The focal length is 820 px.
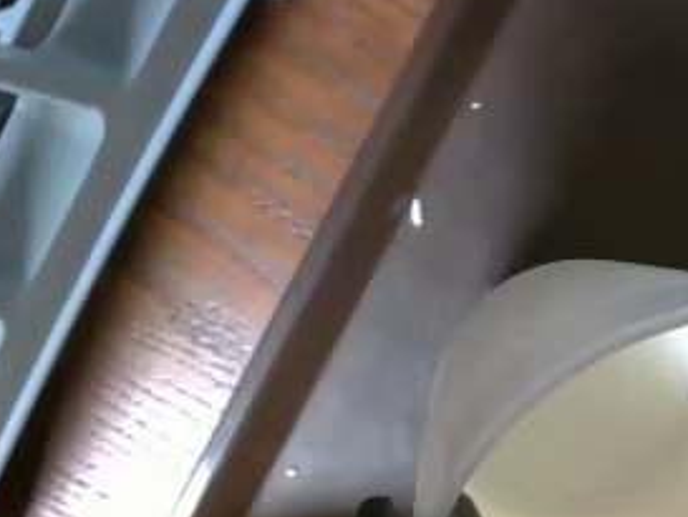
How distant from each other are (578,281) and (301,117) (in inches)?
2.92

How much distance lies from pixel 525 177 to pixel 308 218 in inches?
2.04

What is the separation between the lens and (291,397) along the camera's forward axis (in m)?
0.198

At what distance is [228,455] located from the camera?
201 millimetres

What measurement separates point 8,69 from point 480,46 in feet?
0.352

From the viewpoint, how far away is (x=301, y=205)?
0.639ft

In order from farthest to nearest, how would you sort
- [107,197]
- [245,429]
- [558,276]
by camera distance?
[245,429], [558,276], [107,197]

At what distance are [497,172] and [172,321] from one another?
85 millimetres

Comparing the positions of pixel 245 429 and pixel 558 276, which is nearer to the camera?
pixel 558 276

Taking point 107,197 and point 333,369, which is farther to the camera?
point 333,369

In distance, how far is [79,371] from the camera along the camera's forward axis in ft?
0.669

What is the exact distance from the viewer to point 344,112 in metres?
0.192

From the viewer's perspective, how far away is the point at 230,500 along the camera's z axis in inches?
7.95

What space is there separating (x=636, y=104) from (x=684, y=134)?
0.043ft

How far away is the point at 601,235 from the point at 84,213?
11.3cm

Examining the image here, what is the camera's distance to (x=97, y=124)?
0.470 ft

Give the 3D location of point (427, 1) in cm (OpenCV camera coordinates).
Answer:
(2.0, -5.9, 18.8)

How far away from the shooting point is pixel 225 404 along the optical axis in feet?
0.657

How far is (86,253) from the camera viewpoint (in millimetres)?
162

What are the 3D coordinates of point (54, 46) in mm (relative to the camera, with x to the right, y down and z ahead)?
(-45, -33, 132)

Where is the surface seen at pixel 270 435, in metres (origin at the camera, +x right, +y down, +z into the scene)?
(-0.017, 0.043, 0.199)

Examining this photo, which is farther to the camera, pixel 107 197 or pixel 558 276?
pixel 558 276

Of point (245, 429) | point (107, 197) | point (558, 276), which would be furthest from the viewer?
point (245, 429)
